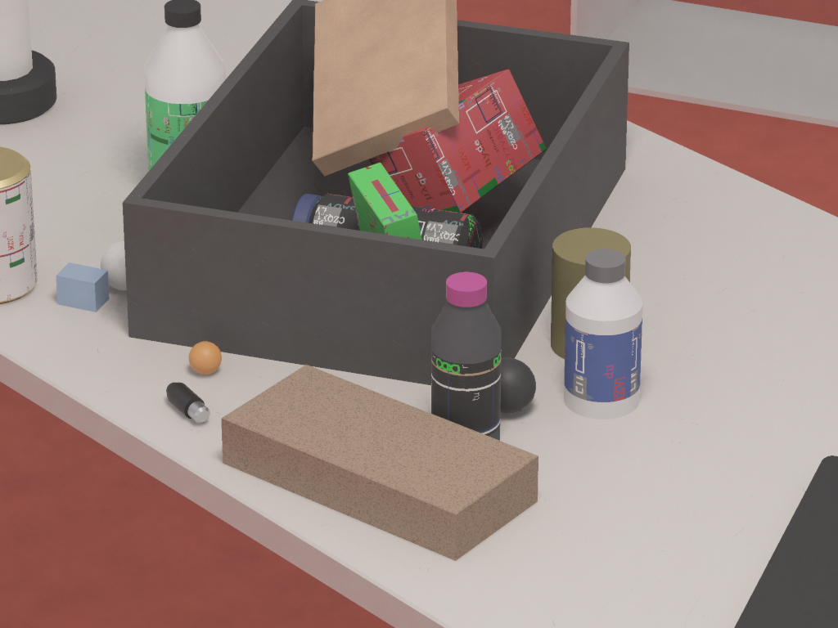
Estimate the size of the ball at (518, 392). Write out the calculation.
Actual span ≈ 3.9 cm
Edge pixels: (518, 360), (518, 411)
Span in pixels = 411 − 360 = 51 px
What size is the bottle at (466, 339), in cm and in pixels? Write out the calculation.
Actual span ≈ 11.7 cm
Edge pixels: (466, 272), (466, 427)
Span in pixels = 427 − 272 = 155 px
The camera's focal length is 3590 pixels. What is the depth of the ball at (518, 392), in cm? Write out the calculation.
Depth = focal length × actual span ÷ span in pixels = 3590 × 3.9 ÷ 51 = 274.5 cm
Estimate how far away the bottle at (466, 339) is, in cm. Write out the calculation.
Depth = focal length × actual span ÷ span in pixels = 3590 × 11.7 ÷ 155 = 271.0 cm
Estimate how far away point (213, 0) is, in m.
3.395
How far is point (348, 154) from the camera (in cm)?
289.8
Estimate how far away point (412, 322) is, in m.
2.747
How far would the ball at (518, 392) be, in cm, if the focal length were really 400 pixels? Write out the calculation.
Depth = focal length × actual span ÷ span in pixels = 400 × 3.9 ÷ 51 = 30.6 cm
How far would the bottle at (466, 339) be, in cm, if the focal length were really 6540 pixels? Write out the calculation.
Depth = focal length × actual span ÷ span in pixels = 6540 × 11.7 ÷ 155 = 493.7 cm
